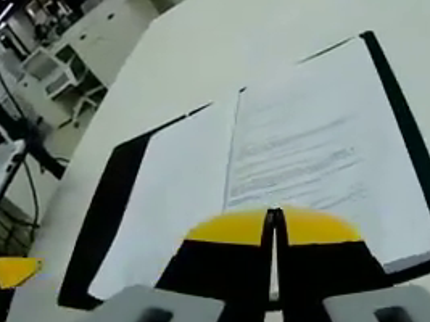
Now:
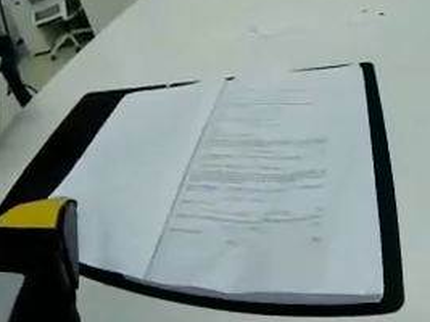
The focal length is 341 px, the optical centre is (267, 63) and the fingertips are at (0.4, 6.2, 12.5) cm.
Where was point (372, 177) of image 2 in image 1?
[400, 138]
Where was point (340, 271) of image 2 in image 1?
[394, 238]
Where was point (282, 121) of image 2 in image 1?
[302, 113]
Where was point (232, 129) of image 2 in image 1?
[257, 136]
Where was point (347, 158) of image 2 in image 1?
[371, 128]
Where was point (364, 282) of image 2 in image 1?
[420, 242]
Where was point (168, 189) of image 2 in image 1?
[214, 210]
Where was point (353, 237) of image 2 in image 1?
[398, 201]
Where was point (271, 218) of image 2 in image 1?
[316, 207]
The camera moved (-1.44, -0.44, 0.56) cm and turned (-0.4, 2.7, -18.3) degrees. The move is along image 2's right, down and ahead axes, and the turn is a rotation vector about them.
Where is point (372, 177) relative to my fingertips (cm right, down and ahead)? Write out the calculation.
Same point in image 1: (400, 138)
Lens distortion: significant, but it mostly cancels in the depth
With the camera's turn undone = (400, 138) rotated by (0.4, -2.7, 18.3) degrees = (353, 169)
Shift in x = 353 - 372 = -19 px
Pixels from centre = 353 - 267 = 86 px
Depth = (focal length × move right - pixels from centre × move ahead) / shift = (341 × (-1.44) - 86 × 0.56) / (-19) = (-491.04 - 48.16) / (-19) = -539.2 / (-19) = 28.4 cm
Right of the camera ≈ 9.4 cm
Down from the camera ≈ 10.2 cm
From the fingertips = (right, down, depth) - fingertips = (9.4, 10.2, 28.4) - (0.4, 6.2, 12.5) = (9.0, 4.0, 15.9) cm
Between the fingers? no
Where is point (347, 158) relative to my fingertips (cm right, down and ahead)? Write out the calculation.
Same point in image 1: (371, 128)
Lens distortion: small
With the camera's turn undone = (371, 128) rotated by (0.4, -2.7, 18.3) degrees = (329, 151)
Shift in x = 329 - 347 = -18 px
Pixels from centre = 329 - 267 = 62 px
Depth = (focal length × move right - pixels from centre × move ahead) / shift = (341 × (-1.44) - 62 × 0.56) / (-18) = (-491.04 - 34.72) / (-18) = -525.76 / (-18) = 29.2 cm
Right of the camera ≈ 7.1 cm
Down from the camera ≈ 8.5 cm
From the fingertips = (right, down, depth) - fingertips = (7.1, 8.5, 29.2) - (0.4, 6.2, 12.5) = (6.7, 2.3, 16.7) cm
Between the fingers? no
